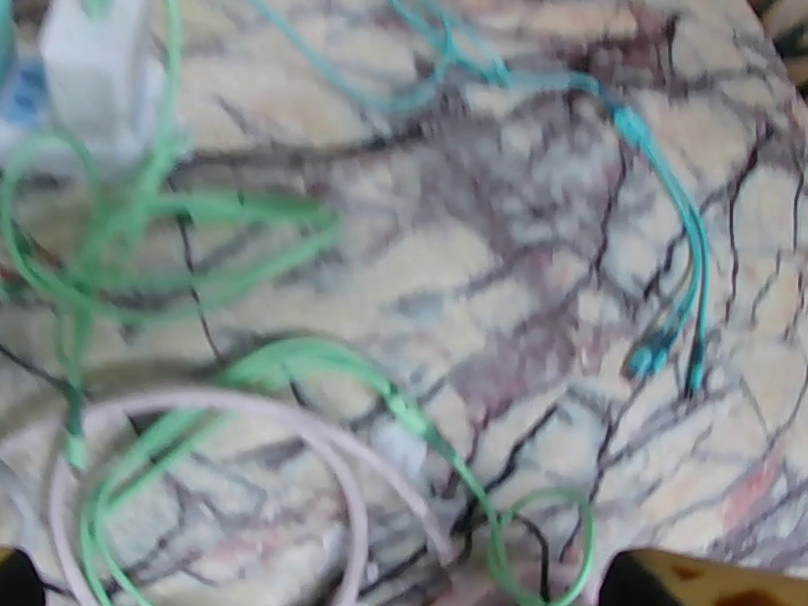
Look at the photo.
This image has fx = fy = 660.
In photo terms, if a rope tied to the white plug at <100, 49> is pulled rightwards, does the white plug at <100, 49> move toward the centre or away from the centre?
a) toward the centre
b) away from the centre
a)
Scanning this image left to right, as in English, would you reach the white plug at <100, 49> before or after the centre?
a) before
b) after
a)
